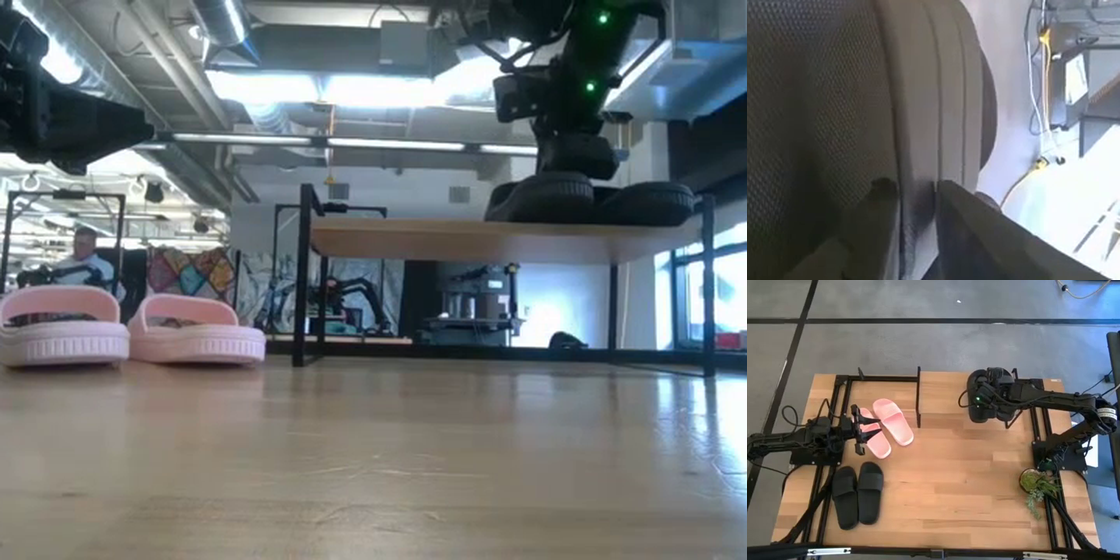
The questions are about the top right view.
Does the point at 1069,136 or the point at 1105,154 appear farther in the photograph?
the point at 1105,154

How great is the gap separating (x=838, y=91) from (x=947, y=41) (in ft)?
0.19

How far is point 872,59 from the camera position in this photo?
0.12 meters

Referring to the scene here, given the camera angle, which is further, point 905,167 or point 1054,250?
point 905,167

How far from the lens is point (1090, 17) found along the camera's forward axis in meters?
2.80

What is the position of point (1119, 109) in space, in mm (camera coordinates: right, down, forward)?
(1484, -248, 3737)

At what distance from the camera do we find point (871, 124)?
11.9 centimetres

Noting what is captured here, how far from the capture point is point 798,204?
108mm

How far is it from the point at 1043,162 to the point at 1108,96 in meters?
0.98

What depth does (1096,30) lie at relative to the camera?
9.707 feet

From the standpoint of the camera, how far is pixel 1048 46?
2811 millimetres

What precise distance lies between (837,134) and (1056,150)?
3152 mm

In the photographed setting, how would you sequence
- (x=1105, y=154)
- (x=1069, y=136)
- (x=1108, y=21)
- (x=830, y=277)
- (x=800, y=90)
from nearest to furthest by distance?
(x=830, y=277) → (x=800, y=90) → (x=1108, y=21) → (x=1069, y=136) → (x=1105, y=154)

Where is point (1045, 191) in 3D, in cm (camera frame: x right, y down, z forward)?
(75.9, 35.3, 312.4)

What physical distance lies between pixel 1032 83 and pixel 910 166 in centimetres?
272.7

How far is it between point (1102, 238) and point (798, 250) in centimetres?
442.7

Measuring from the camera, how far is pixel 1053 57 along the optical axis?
2.85 metres

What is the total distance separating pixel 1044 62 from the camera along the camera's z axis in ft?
9.20

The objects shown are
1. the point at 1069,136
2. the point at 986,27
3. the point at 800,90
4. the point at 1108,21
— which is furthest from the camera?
the point at 1069,136

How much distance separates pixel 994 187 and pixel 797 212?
8.067ft

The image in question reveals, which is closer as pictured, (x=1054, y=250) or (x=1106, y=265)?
(x=1054, y=250)

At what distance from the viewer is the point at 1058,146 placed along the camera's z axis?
10.349ft

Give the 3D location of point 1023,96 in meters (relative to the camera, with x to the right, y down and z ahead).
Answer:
(0.526, -0.261, 2.681)
